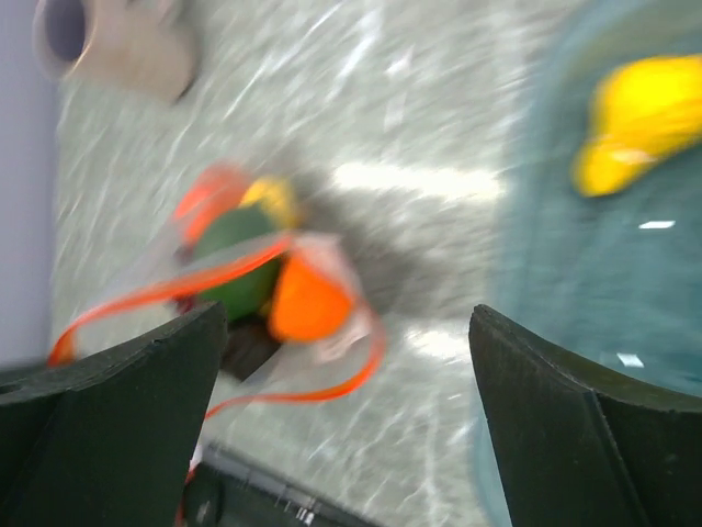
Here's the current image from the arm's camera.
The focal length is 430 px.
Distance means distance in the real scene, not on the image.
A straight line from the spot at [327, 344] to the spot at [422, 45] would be 257 mm long.
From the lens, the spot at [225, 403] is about 484 mm away.
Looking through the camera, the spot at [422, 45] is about 358 mm away.
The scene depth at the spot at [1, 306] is 597 mm.
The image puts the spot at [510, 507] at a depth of 109 mm.
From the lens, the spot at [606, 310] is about 309 mm away.
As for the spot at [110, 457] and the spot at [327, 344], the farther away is the spot at [327, 344].
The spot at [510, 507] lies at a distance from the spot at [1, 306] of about 728 mm.
